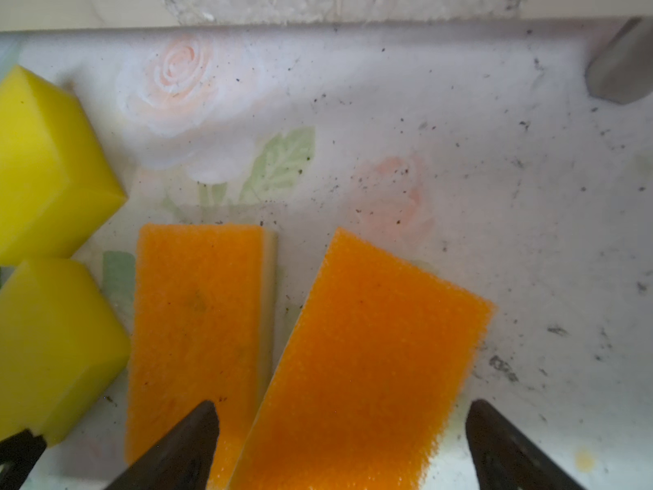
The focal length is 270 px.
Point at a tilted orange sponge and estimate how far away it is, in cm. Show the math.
Location: (365, 360)
Opposite edges: (281, 357), (444, 427)
Span in the image = sqrt((444 - 281)^2 + (427 - 357)^2) = 177 px
Real span ≈ 6.8 cm
Distance = focal length * real span / span in the image = 270 * 6.8 / 177 = 10.4 cm
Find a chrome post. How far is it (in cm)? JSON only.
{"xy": [645, 63], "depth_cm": 9.7}
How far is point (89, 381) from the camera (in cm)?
14.6
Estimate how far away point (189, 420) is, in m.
0.081
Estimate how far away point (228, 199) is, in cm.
15.4
